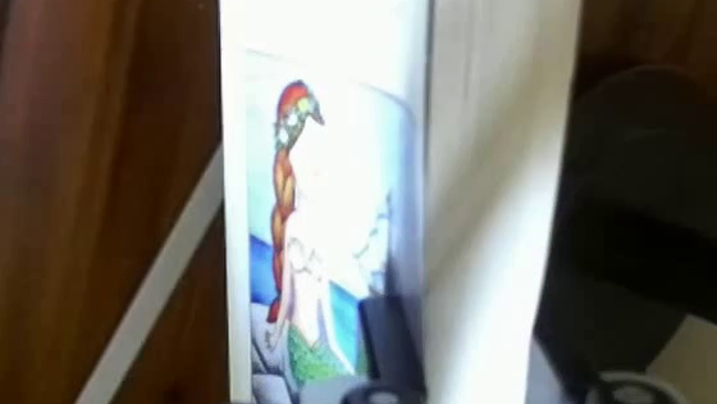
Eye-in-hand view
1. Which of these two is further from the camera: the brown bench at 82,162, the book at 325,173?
The brown bench, it's more distant.
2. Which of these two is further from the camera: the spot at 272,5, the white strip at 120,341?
The white strip at 120,341, it's more distant.
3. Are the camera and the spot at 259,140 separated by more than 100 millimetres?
yes
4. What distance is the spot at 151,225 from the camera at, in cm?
The spot at 151,225 sits about 29 centimetres away.
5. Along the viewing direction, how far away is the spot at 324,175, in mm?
Its depth is about 170 millimetres.
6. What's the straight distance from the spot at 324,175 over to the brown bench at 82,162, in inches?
It's about 5 inches.
